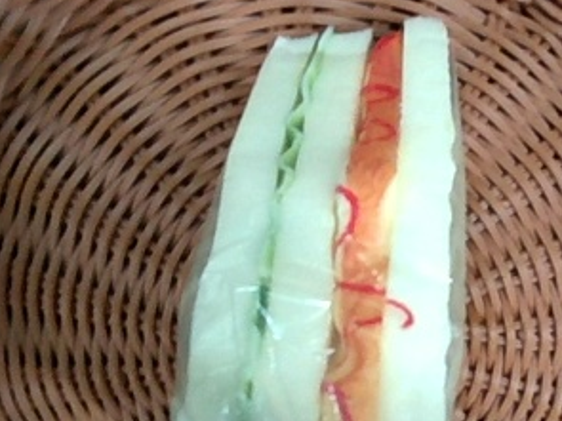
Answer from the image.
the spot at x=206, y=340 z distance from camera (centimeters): 13.1
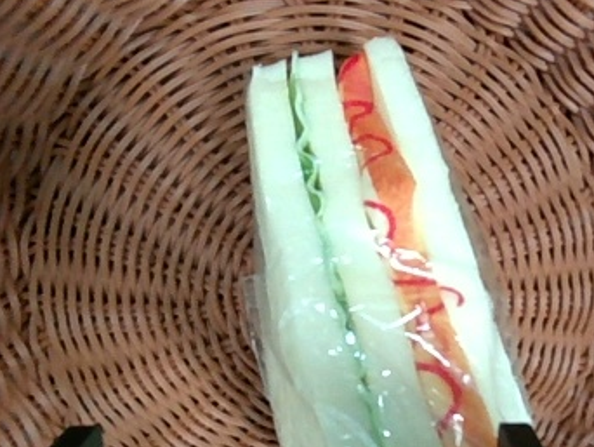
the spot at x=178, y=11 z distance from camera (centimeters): 23.6
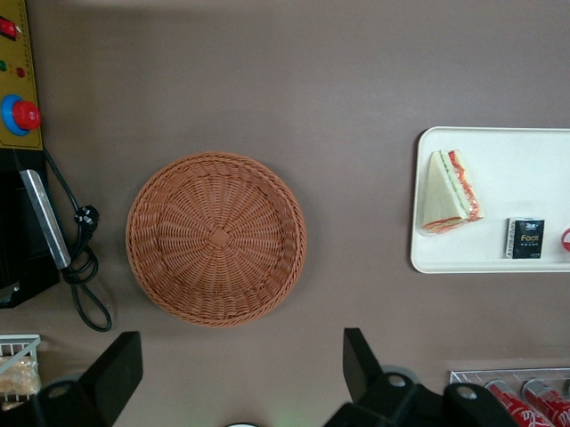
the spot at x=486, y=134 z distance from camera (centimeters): 61.2
